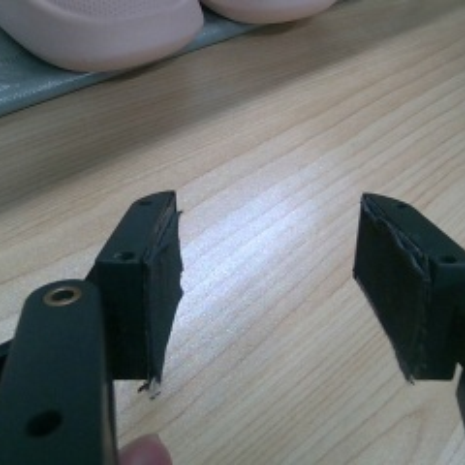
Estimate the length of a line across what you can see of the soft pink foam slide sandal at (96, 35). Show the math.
Actual span ≈ 7.9 cm
Opposite edges: (12, 35), (194, 35)
Apparent span = 194 − 12 = 182 px
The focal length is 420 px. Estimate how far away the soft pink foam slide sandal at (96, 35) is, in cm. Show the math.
Depth = focal length × actual span / apparent span = 420 × 7.9 / 182 = 18.2 cm
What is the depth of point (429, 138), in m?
0.243
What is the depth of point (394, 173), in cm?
22.1
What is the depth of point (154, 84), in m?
0.212
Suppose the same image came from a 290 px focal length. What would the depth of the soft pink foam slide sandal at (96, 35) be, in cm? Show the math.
Depth = focal length × actual span / apparent span = 290 × 7.9 / 182 = 12.6 cm
